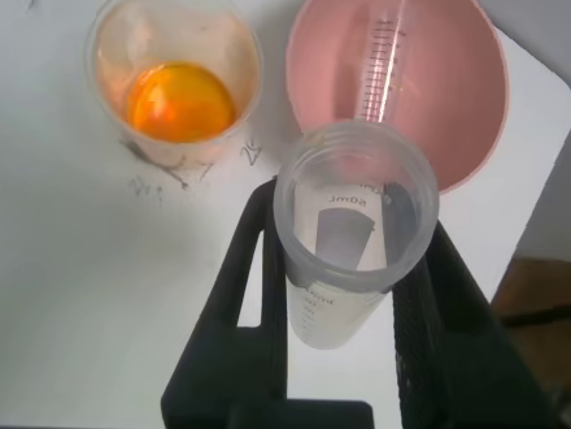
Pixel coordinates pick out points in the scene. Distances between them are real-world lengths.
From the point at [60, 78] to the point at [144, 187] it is 3.5 inches.
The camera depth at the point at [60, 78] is 11.1 inches.
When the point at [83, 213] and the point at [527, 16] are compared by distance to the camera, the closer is the point at [83, 213].
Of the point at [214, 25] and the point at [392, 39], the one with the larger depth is the point at [392, 39].
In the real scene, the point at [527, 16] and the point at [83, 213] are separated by 14.5 inches, point to point.
